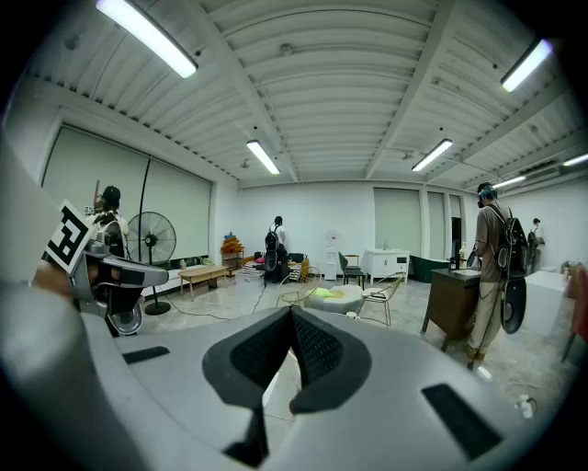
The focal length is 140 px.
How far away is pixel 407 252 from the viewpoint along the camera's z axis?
8.961 ft

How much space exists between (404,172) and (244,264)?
4.814 meters

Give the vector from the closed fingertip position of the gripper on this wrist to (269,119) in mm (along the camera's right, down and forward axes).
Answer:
(-313, -1781, 1492)

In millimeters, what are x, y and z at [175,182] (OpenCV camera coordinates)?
(-2391, -1182, 2223)

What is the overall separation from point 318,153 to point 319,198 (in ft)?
4.130

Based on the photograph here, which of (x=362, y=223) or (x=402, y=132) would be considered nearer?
(x=402, y=132)

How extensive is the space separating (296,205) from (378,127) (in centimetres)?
259.8

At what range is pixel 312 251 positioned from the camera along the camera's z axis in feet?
12.042

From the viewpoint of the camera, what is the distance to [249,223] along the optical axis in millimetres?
4011

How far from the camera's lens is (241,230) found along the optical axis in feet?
13.310

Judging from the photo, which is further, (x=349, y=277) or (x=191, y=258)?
(x=349, y=277)

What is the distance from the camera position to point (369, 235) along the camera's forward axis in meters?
3.314

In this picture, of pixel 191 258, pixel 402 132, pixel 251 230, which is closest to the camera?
pixel 402 132

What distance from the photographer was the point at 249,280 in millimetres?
2804

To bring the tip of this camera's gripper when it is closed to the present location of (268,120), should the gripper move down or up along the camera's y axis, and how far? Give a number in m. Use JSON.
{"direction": "up", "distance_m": 1.735}

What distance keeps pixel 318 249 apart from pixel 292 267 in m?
0.885

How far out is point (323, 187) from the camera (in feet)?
11.708

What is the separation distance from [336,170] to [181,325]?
4222 mm

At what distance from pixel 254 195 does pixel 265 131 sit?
240.7 centimetres

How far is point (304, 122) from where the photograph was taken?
1.717 metres

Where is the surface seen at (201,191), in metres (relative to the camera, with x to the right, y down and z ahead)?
(-2.198, -1.182, 2.933)

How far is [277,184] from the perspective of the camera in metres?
3.841

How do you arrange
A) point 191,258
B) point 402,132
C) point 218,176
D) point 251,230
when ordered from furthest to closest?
point 251,230, point 218,176, point 191,258, point 402,132

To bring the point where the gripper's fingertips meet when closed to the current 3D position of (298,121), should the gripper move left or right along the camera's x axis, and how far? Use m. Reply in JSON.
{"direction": "right", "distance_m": 0.097}

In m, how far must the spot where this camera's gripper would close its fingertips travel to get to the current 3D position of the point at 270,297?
2.447

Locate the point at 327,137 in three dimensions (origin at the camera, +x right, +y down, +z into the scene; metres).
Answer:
(0.608, -1.765, 2.029)

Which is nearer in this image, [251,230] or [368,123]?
[368,123]
